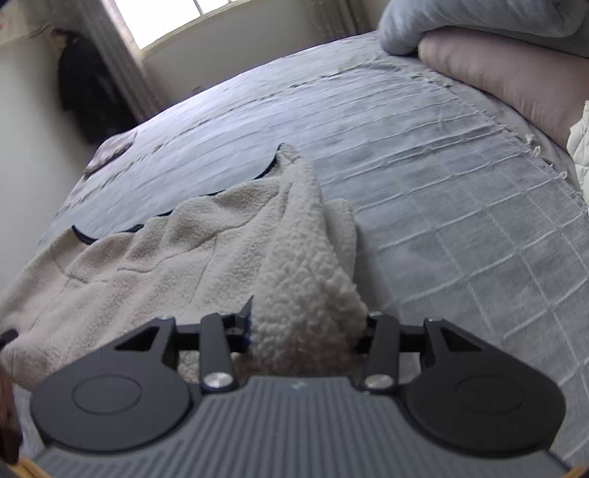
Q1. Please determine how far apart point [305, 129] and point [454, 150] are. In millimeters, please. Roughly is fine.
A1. roughly 294 mm

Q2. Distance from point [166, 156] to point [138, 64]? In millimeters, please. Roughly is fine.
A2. The distance is about 1813 mm.

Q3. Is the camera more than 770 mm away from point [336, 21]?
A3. Yes.

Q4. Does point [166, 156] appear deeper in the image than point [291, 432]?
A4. Yes.

